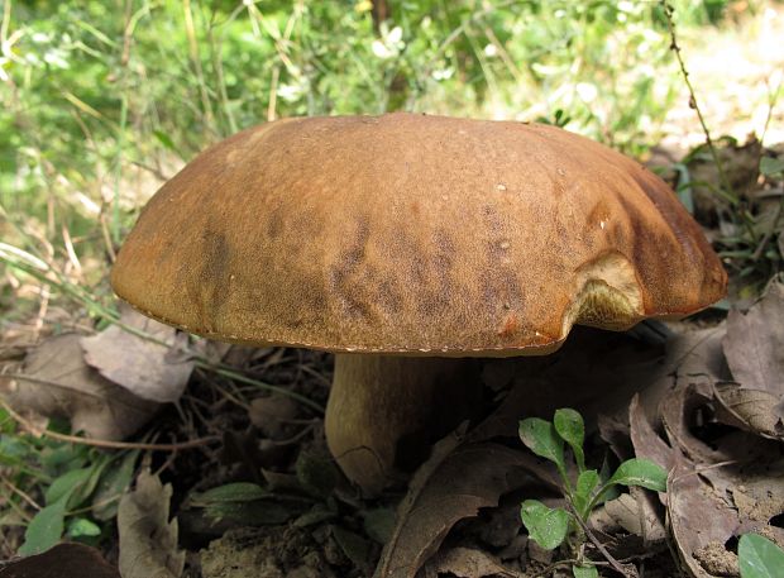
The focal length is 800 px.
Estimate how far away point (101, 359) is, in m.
0.249
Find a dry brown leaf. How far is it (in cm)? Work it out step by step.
Pixel: (140, 357)
Edge pixels: (84, 338), (187, 378)
Span in the image = √((187 − 84)² + (378 − 338)²) = 110 px
Physical span ≈ 3.5 cm
Distance from the camera = focal length × physical span / span in the image = 800 × 3.5 / 110 = 25.5 cm
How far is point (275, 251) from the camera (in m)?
0.160
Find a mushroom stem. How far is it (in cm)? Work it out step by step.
Pixel: (395, 411)
Edge pixels: (330, 450), (474, 363)
Span in the image = √((474 − 330)² + (450 − 363)²) = 168 px
Physical span ≈ 4.4 cm
Distance from the camera = focal length × physical span / span in the image = 800 × 4.4 / 168 = 21.0 cm
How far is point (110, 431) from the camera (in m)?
0.242
